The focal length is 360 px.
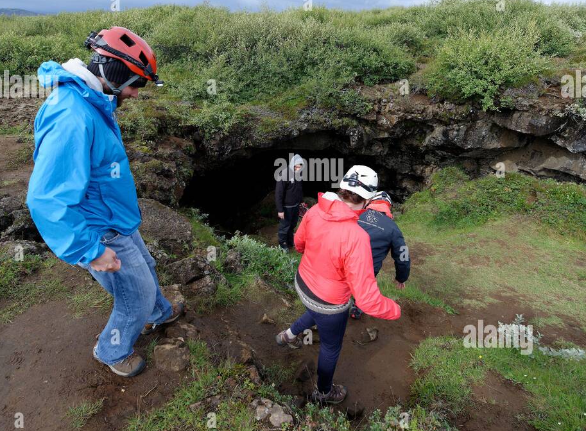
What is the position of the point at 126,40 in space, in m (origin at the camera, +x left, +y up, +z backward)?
(1.37, 1.46, -2.99)

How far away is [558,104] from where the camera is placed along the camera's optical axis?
9916 millimetres

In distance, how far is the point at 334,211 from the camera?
3.55m

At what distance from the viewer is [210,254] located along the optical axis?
632 cm

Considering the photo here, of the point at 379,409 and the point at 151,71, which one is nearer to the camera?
the point at 151,71

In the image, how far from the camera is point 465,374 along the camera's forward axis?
5.01 m

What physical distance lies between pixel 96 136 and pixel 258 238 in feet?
33.8

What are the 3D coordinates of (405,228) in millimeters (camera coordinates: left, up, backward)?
(-3351, -376, -10572)

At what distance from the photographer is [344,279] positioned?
3697mm

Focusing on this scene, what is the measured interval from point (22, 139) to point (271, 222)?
334 inches

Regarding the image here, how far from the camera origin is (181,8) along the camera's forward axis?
1700 cm

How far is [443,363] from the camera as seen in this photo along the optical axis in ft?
17.2

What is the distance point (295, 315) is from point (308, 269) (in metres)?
2.18

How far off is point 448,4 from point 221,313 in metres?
17.1

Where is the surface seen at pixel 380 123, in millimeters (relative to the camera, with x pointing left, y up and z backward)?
(-3014, 3153, -12023)

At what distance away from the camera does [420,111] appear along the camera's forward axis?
11619 mm

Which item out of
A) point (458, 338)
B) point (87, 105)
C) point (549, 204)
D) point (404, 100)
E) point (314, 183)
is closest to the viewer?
point (87, 105)

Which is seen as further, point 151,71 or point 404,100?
point 404,100

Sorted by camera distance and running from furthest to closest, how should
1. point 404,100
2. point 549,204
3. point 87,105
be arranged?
point 404,100
point 549,204
point 87,105

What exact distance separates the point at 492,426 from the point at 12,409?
16.4 feet

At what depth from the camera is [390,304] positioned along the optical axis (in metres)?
3.50

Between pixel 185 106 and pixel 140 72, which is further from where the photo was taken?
pixel 185 106

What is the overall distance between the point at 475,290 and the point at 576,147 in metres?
6.36
